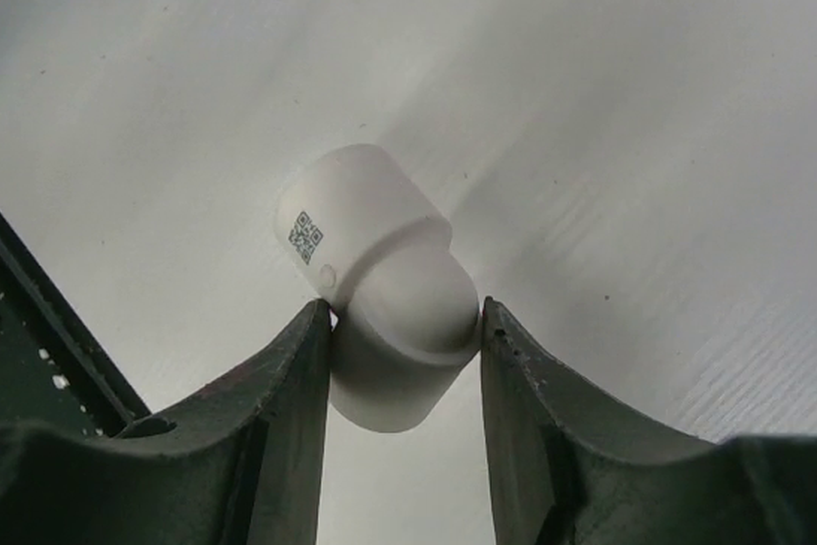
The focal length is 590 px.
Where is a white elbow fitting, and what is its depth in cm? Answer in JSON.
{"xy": [368, 238], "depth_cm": 11.3}
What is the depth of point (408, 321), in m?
0.111
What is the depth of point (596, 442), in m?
0.066
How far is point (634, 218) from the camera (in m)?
0.205
